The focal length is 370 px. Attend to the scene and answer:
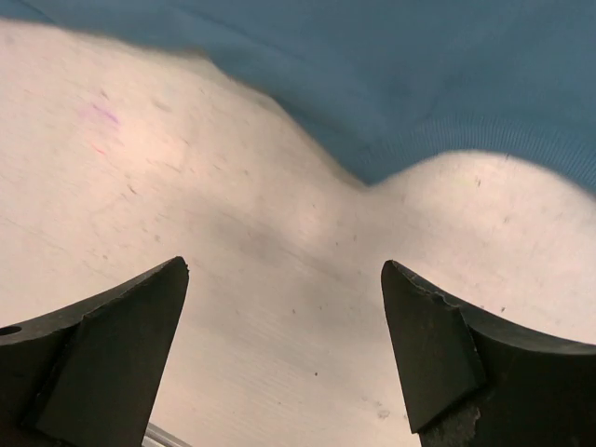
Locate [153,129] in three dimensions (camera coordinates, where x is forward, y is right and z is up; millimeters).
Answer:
(210, -84, 57)

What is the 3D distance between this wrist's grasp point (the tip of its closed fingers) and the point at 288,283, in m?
0.07

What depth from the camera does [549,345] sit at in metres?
0.07

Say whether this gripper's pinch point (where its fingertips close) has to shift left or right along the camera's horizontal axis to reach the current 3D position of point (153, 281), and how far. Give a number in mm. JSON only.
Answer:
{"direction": "left", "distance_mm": 40}

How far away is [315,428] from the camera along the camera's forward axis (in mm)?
235

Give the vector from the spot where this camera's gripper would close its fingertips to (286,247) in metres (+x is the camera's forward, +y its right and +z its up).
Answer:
(0.061, -0.001, 0.006)

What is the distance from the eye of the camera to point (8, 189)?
0.24m

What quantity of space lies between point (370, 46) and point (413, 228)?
0.10 meters

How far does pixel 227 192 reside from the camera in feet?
0.69

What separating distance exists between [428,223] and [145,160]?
165 millimetres

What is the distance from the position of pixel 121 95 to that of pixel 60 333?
17.5 centimetres

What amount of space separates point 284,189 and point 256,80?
0.06 m

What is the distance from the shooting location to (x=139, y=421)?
10.8 centimetres

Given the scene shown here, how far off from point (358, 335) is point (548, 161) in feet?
0.44

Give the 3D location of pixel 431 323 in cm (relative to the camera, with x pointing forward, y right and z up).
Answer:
(9.5, 3.5, -2.5)

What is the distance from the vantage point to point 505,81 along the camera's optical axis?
0.564 feet

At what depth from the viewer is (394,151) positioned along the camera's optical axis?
18.8 cm

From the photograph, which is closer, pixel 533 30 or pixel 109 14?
pixel 533 30

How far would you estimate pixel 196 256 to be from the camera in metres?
0.22

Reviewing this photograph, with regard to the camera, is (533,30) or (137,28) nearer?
(533,30)

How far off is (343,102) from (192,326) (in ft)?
0.54

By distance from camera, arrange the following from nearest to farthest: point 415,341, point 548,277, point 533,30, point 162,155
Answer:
1. point 415,341
2. point 533,30
3. point 548,277
4. point 162,155

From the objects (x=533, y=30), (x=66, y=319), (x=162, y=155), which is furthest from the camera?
(x=162, y=155)

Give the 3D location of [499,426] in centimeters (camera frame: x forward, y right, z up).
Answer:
(6.7, 3.7, -3.6)

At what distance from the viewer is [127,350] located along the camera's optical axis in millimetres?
99

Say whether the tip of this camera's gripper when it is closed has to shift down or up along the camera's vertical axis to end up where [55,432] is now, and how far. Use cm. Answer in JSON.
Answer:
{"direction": "down", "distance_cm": 2.5}
